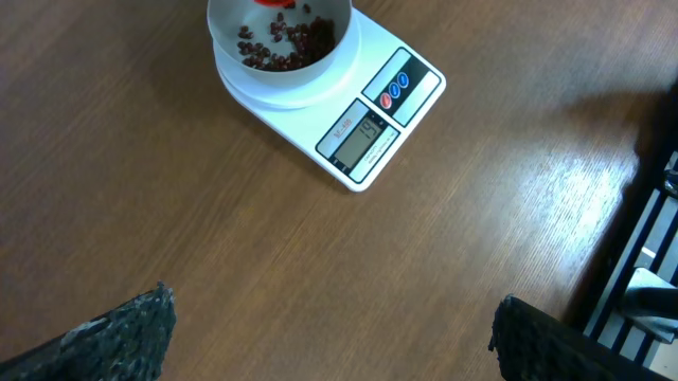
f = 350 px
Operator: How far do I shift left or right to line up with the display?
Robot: 16 millimeters right, approximately.
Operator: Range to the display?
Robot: It's about 331 millimeters away.
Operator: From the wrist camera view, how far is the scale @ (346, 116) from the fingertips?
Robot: My estimate: 260 millimeters.
